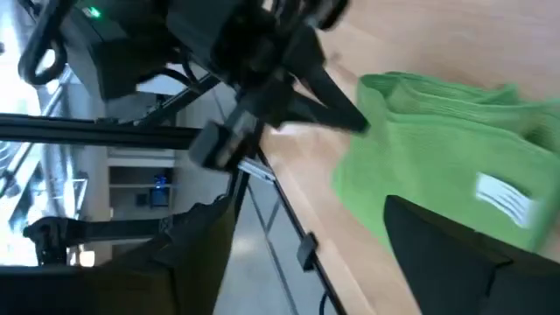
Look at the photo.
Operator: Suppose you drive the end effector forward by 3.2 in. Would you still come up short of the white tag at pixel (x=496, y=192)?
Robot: no
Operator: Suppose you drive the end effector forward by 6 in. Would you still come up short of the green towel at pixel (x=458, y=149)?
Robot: no
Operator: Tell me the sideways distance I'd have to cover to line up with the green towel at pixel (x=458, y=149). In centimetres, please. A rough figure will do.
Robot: Compared with the fingertips, the green towel at pixel (x=458, y=149) sits off to the side by 10 cm to the right.
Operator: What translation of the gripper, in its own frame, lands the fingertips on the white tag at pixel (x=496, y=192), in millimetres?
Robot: In the end effector's own frame, reaching the white tag at pixel (x=496, y=192) takes a move of 119 mm to the right, 22 mm down and 56 mm forward.
